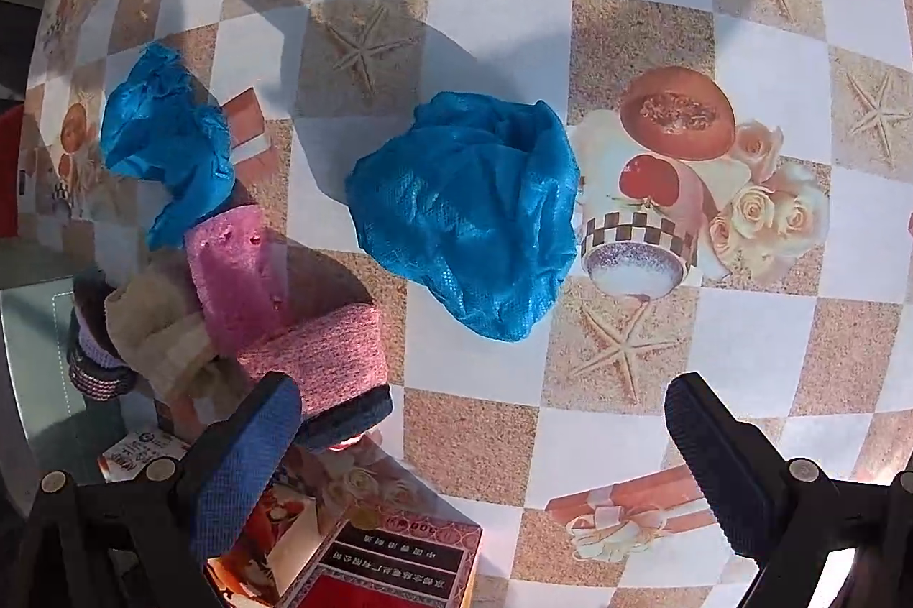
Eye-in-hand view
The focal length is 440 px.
**If this photo were printed on thin paper, held up to a light and viewed from the back, on which side would the pink sponge be: right or left?**
right

**Which way does the pink sponge travel if it's shoved outward, away from the photo's middle, right or left?**
left

